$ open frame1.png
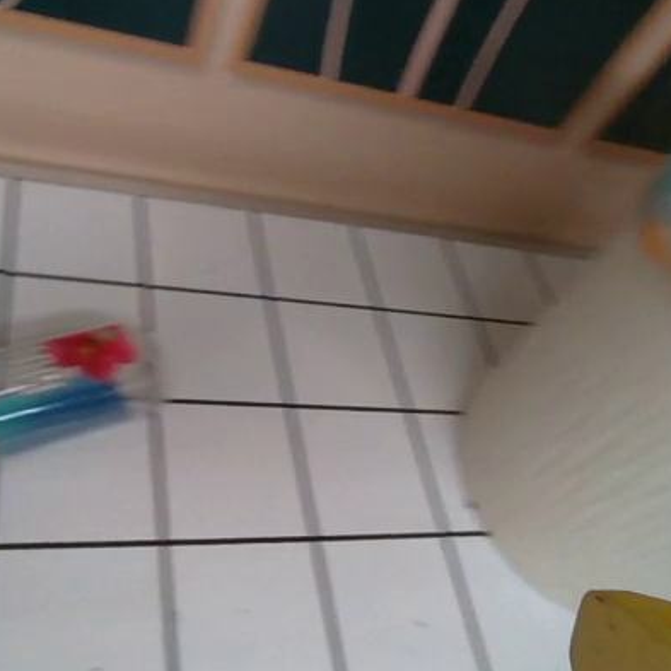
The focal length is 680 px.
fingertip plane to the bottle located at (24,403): 30 centimetres
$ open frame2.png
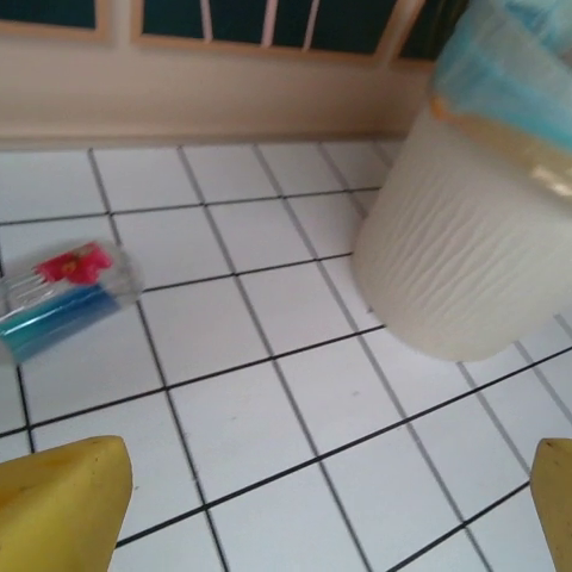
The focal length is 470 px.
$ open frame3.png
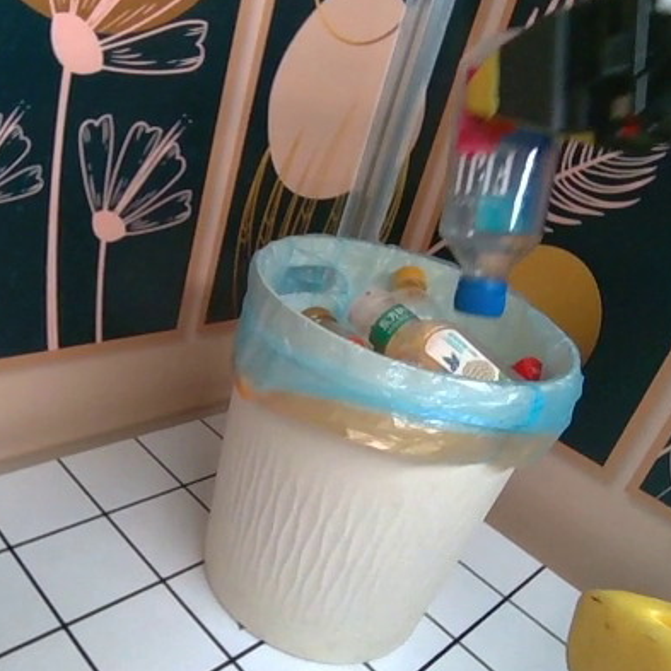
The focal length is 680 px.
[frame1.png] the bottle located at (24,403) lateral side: Left
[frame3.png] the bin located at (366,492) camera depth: 46 centimetres
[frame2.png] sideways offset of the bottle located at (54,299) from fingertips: 21 centimetres left
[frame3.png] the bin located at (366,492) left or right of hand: Right
